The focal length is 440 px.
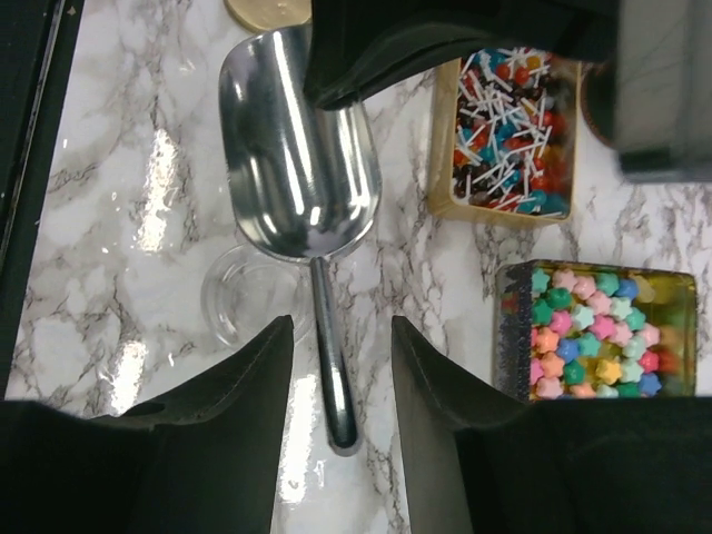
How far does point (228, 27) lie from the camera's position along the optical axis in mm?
375

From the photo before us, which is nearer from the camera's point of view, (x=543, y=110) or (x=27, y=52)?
(x=27, y=52)

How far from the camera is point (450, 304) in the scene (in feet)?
1.310

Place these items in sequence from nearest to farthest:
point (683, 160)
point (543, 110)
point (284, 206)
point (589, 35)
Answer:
point (683, 160), point (589, 35), point (284, 206), point (543, 110)

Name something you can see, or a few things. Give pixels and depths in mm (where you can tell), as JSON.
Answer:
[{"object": "clear round jar", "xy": [250, 295]}, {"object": "candies", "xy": [596, 333], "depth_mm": 408}]

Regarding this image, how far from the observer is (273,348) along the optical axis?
0.114 meters

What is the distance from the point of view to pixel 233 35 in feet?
1.232

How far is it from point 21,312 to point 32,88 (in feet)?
0.578

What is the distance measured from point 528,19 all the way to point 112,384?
36.4 cm

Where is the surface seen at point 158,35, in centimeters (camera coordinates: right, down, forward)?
(-16.9, -19.7, 36.3)

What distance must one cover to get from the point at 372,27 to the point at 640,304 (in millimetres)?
417

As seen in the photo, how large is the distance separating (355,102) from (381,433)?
0.945 ft

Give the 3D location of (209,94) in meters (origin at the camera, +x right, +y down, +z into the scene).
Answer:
(-0.127, -0.149, 0.368)

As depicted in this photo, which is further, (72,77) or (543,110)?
(543,110)

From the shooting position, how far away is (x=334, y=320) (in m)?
0.145

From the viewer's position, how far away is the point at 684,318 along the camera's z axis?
15.86 inches

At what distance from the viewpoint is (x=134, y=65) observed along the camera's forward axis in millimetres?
357

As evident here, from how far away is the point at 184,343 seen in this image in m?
0.350
